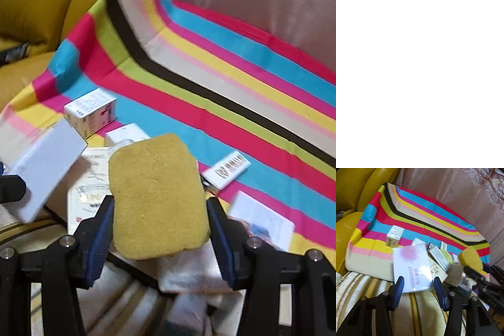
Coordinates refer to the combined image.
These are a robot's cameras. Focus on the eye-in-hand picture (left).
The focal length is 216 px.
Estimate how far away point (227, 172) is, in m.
0.267
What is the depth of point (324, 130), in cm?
42.8
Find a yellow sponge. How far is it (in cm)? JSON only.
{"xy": [157, 195], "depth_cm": 9.7}
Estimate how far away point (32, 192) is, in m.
0.136
